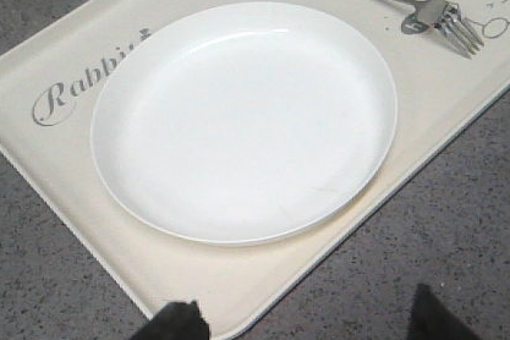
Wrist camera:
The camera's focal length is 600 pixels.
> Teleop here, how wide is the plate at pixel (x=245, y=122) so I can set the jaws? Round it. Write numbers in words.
Eighteen centimetres
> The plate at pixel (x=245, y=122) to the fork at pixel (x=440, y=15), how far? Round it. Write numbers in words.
Fifteen centimetres
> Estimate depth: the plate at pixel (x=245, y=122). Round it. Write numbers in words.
Thirty-eight centimetres
